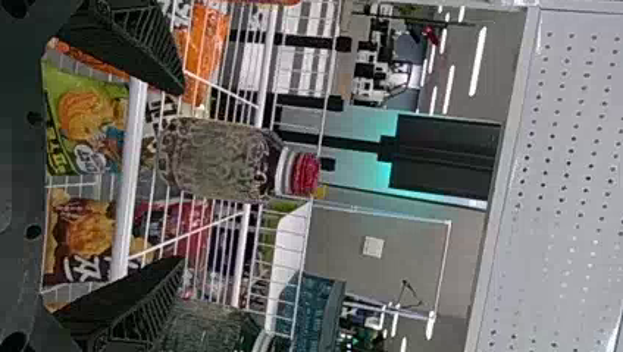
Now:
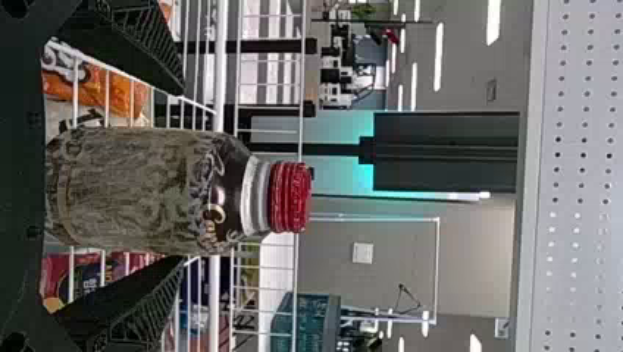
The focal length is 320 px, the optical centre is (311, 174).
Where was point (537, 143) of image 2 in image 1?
[507, 159]
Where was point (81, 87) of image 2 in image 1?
hidden
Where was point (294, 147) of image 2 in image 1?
[319, 139]
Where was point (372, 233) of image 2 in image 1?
[384, 229]
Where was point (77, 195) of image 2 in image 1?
[184, 158]
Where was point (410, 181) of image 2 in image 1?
[424, 182]
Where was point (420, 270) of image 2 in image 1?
[427, 270]
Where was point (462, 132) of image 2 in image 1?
[480, 142]
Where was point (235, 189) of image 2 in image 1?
[274, 164]
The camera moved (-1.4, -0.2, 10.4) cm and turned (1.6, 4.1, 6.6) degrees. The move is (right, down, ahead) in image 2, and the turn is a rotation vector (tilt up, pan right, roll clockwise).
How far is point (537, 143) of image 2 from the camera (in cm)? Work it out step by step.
In image 1: (507, 159)
Lens distortion: small
Corrected for the turn = (507, 159) rotated by (-1.6, -4.1, -6.6) degrees = (474, 148)
Parallax in x = 474 - 537 = -63 px
Pixels from centre = 474 - 311 = 163 px
Depth = (focal length · move right - pixels from centre · move ahead) / parallax = (320 · (-1.4) - 163 · 10.4) / (-63) = (-448 - 1695.2) / (-63) = -2143.2 / (-63) = 34.0 cm
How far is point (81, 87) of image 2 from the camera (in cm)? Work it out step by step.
In image 1: hidden, so can't triangulate
Estimated depth ≈ 33.1 cm
